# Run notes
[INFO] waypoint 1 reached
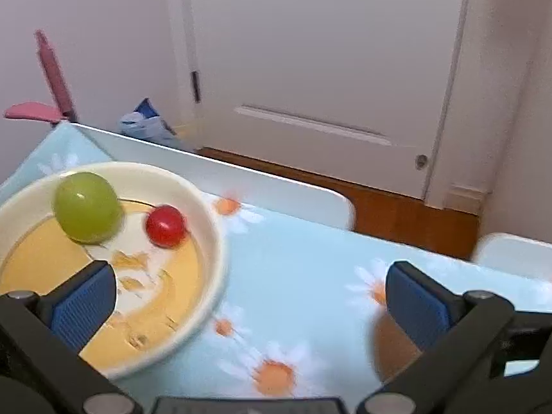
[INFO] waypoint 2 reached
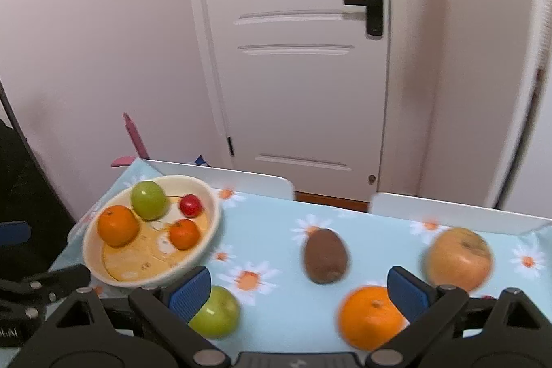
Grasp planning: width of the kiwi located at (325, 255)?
Around 2.0in
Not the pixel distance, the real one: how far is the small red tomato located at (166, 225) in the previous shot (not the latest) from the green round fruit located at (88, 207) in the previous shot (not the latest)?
Around 2.3in
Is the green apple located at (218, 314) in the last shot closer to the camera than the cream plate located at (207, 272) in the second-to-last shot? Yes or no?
Yes
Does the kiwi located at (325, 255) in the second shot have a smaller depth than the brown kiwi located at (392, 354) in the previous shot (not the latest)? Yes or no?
No
